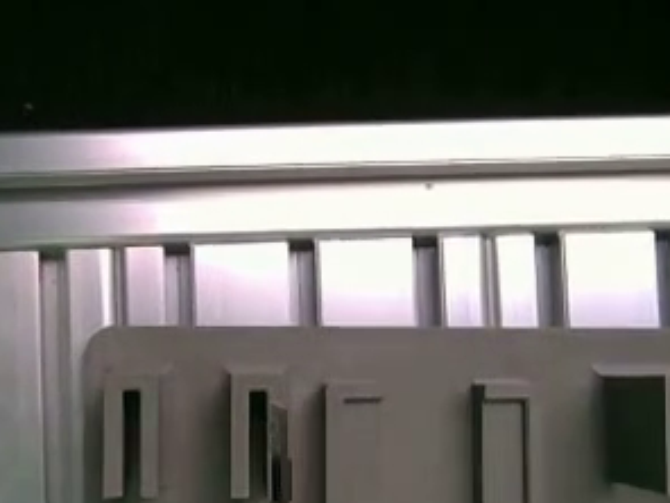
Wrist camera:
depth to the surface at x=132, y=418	25.3 centimetres
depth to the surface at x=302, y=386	27.5 centimetres
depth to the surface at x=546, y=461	28.4 centimetres
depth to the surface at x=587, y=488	28.4 centimetres
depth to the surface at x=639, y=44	119.5 centimetres
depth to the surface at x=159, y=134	28.7 centimetres
